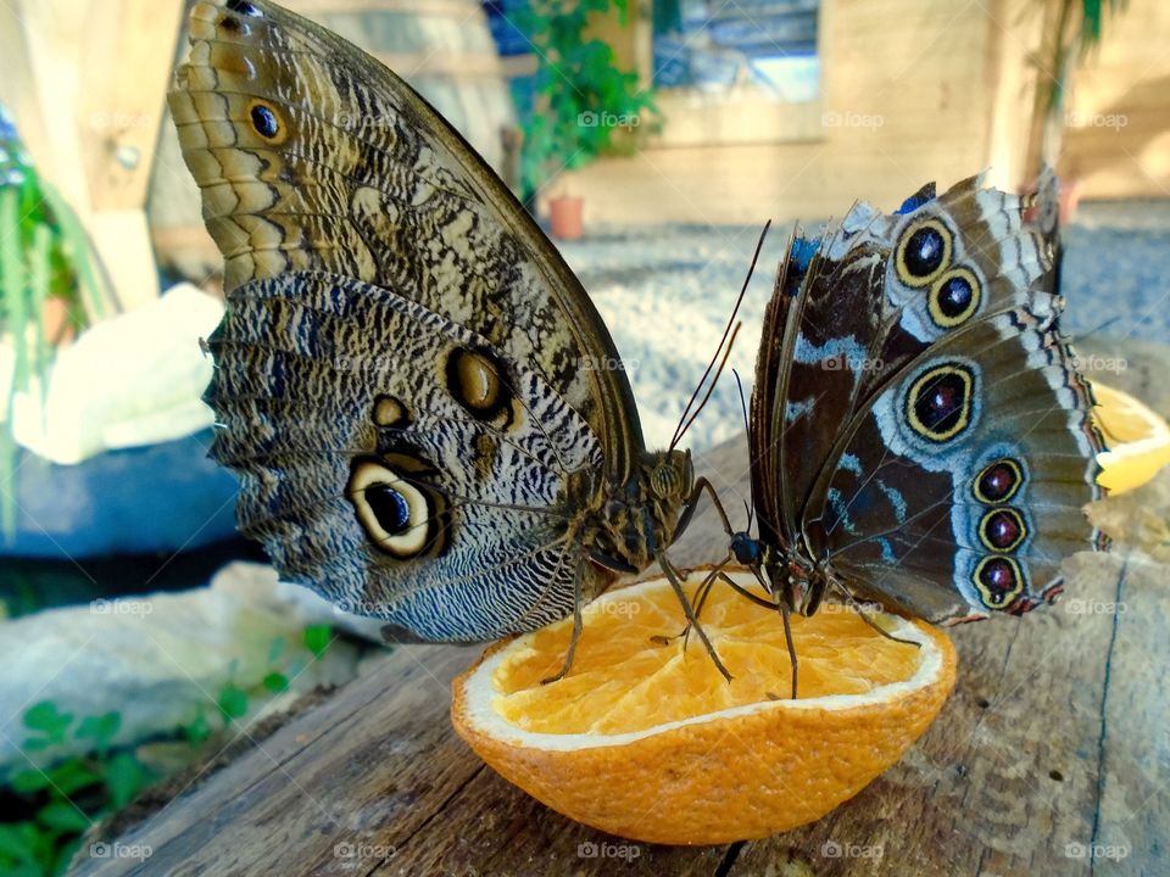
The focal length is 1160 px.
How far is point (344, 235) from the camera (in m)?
0.172
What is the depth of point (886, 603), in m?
0.182
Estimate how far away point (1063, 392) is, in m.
0.174
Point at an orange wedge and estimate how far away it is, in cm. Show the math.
Pixel: (700, 721)
Endpoints: (455, 725), (945, 699)
Size in the image = √((945 - 455)² + (725 - 699)²) = 491 px
True size ≈ 6.6 cm
Depth = focal length × true size / size in the image = 1160 × 6.6 / 491 = 15.6 cm
